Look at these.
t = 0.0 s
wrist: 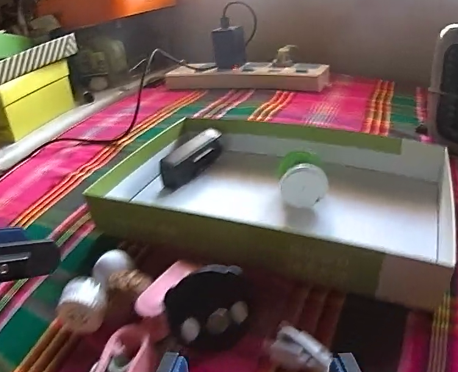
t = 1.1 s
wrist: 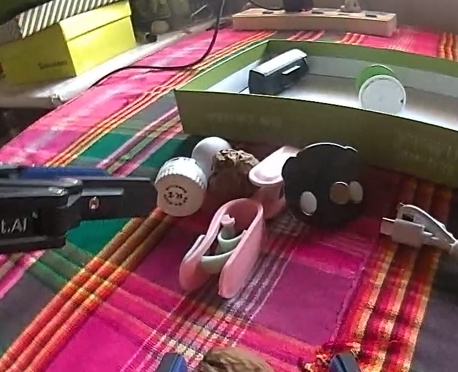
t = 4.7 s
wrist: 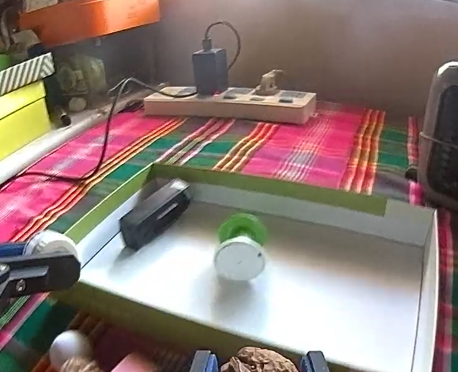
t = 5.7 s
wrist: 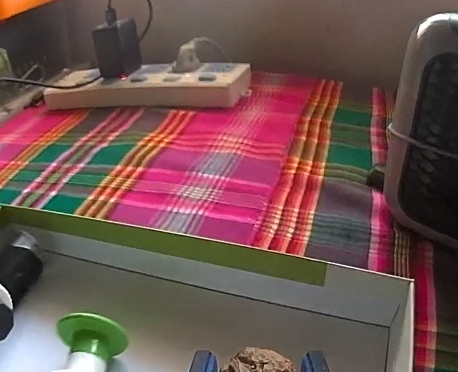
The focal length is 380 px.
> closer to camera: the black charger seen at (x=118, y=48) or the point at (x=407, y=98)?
the point at (x=407, y=98)
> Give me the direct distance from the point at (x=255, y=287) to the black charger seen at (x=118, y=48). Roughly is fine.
approx. 13 in
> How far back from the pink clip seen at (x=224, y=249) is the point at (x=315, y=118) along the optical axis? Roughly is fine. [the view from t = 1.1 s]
approx. 2 in
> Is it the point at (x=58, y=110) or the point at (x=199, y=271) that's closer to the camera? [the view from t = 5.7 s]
the point at (x=199, y=271)
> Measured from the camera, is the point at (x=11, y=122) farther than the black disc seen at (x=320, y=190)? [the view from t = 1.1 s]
yep
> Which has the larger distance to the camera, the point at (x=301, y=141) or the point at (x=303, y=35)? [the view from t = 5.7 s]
the point at (x=303, y=35)
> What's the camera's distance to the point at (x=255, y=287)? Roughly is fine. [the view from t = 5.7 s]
approx. 7 in
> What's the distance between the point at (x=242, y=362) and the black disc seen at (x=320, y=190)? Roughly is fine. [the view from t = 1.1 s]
approx. 4 in
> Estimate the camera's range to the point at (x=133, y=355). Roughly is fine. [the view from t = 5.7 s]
approx. 6 in
